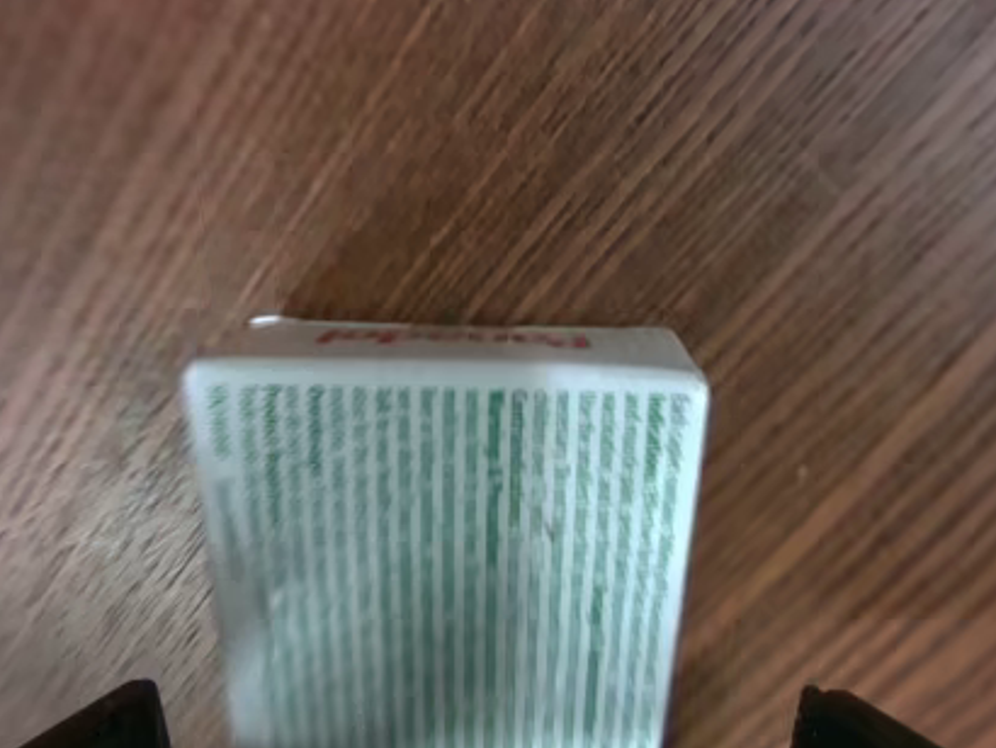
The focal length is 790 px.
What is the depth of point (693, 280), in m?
0.098
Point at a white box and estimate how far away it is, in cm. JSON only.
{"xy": [450, 467], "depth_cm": 7.8}
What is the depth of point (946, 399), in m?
0.102
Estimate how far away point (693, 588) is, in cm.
11.2
